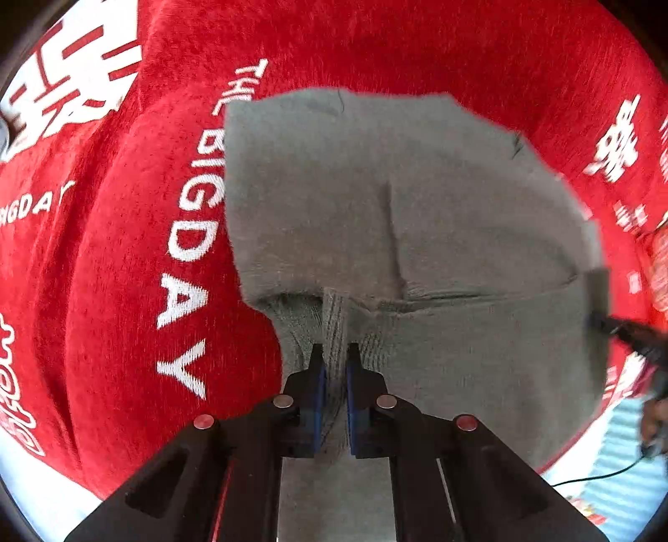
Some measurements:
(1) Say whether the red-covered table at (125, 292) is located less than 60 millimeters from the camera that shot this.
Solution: no
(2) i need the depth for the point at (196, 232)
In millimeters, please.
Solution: approx. 147 millimeters
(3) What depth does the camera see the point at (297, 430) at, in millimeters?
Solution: approx. 71 millimeters
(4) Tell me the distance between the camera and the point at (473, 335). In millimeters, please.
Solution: approx. 146 millimeters
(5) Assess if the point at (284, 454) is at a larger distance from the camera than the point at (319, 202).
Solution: no
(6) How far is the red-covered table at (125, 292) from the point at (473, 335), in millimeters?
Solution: approx. 234 millimeters
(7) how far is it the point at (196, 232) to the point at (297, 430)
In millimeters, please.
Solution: approx. 136 millimeters
